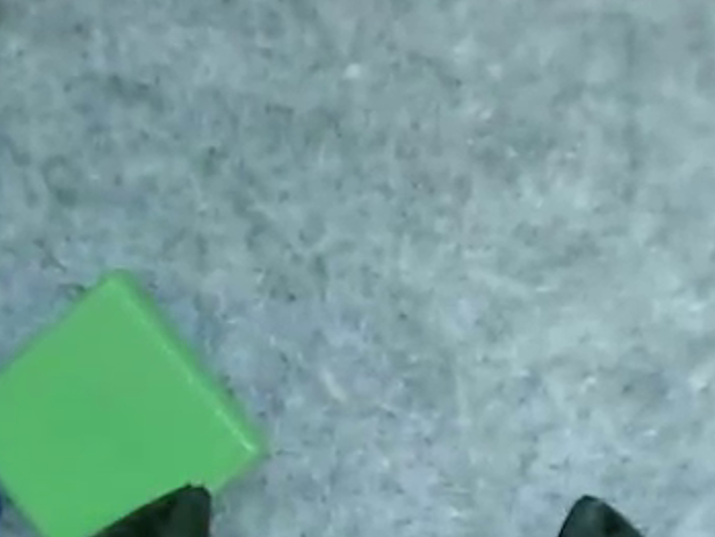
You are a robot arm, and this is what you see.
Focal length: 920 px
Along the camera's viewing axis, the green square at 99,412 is 133 millimetres out.
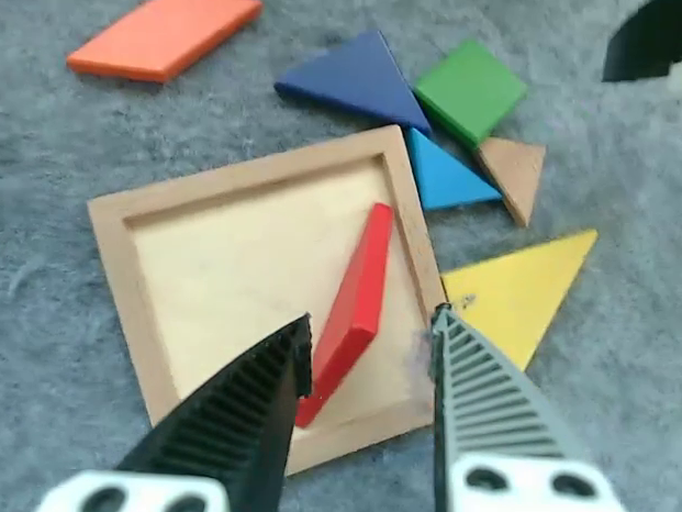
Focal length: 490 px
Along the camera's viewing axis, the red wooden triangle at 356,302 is 155 millimetres out.
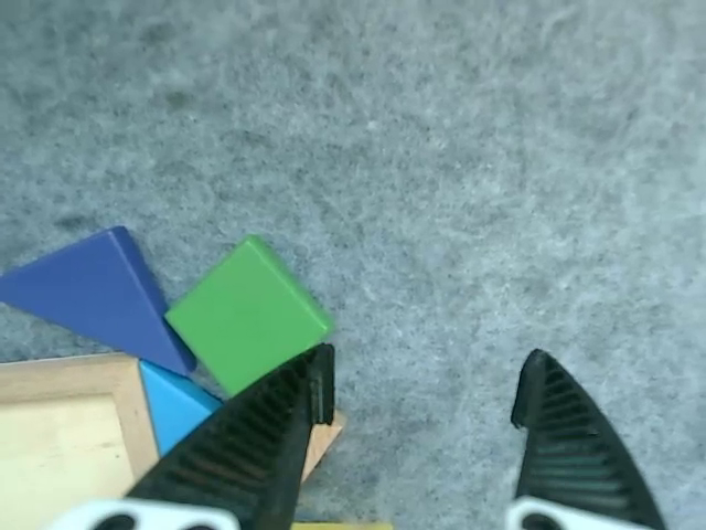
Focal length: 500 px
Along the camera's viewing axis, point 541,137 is 133 millimetres out.
